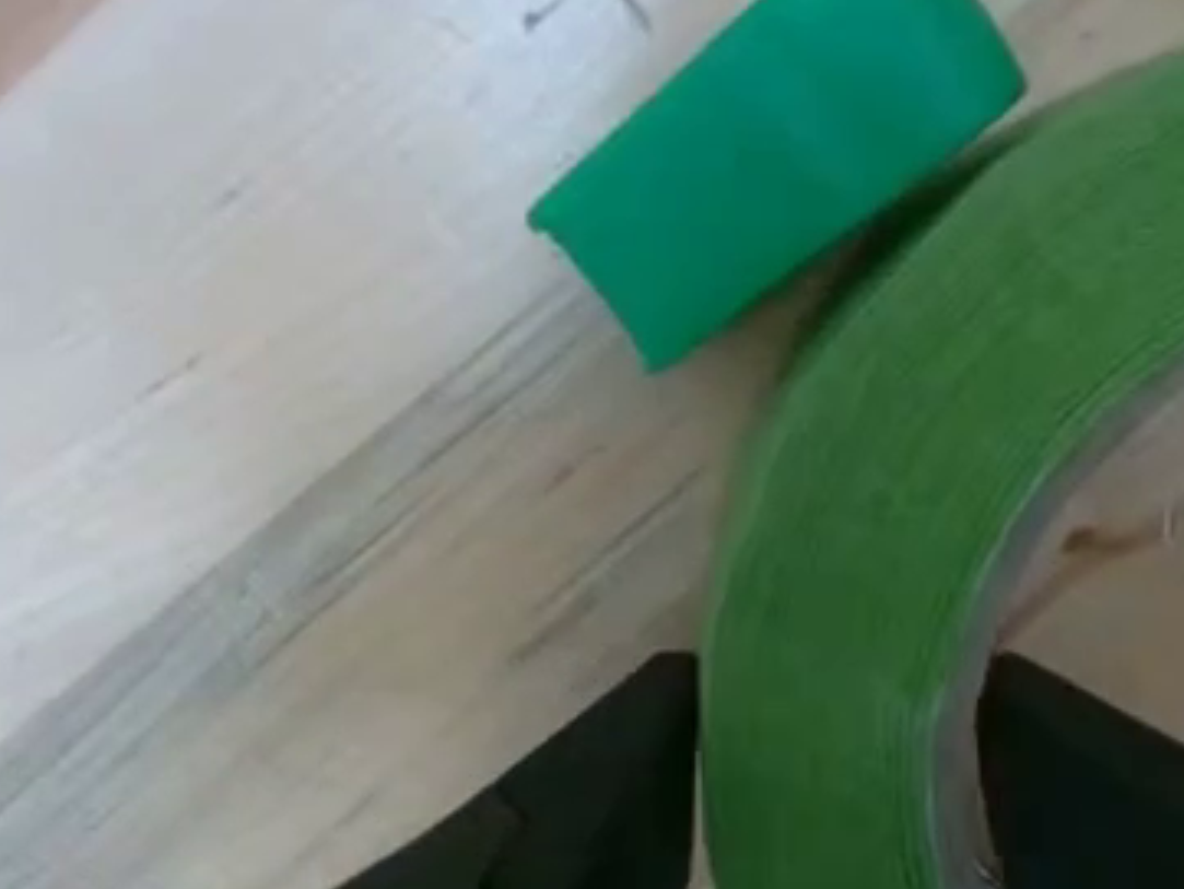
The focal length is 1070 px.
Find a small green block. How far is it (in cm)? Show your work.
Pixel: (782, 136)
Opposite edges: (705, 46), (854, 229)
Size in the image = sqrt((854 - 705)^2 + (229 - 46)^2) = 236 px
Real size ≈ 1.7 cm
Distance = focal length * real size / size in the image = 1070 * 1.7 / 236 = 7.7 cm
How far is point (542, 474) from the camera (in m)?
0.103
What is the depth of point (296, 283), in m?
0.098
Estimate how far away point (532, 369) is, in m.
0.100
